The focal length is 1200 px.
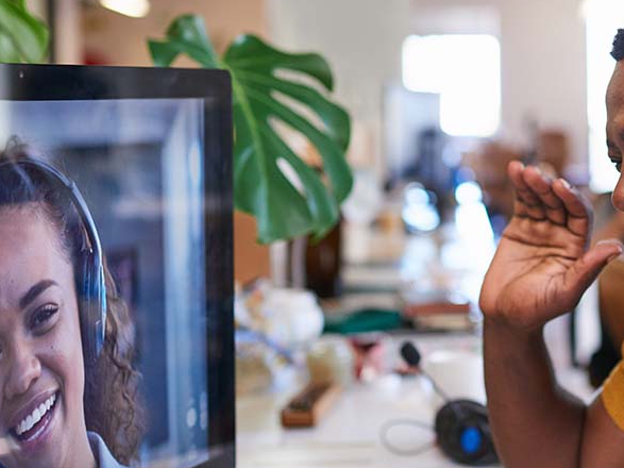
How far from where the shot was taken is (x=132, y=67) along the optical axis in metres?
1.11

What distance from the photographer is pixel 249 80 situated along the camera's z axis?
1.94 metres

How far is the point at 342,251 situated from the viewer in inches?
156

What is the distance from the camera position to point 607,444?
4.68 ft

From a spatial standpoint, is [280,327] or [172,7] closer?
[280,327]

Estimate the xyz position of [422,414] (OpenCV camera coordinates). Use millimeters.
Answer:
(194, 316, 2105)

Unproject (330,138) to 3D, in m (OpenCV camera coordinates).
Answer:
(0.03, -0.16, 2.10)

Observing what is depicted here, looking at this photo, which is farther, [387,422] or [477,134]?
[477,134]

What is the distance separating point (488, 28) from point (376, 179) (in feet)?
31.1

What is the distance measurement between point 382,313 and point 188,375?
1781 millimetres

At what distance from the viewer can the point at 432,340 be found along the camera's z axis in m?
2.80

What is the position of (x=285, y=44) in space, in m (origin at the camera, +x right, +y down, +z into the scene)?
(-0.14, -0.99, 6.36)

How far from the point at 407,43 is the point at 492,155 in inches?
41.3

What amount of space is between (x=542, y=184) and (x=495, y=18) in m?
13.9

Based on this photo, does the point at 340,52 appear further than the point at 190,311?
Yes

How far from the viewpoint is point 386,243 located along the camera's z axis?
5107 mm

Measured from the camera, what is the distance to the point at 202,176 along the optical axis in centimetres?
122

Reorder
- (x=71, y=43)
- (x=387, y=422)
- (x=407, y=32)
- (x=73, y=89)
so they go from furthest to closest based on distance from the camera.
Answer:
(x=71, y=43) → (x=407, y=32) → (x=387, y=422) → (x=73, y=89)

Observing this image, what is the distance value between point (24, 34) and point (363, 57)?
4519 millimetres

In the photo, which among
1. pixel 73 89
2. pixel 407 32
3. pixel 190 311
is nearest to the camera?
pixel 73 89

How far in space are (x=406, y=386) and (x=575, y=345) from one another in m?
0.60

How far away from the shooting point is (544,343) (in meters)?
1.44

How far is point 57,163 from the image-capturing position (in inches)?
39.8
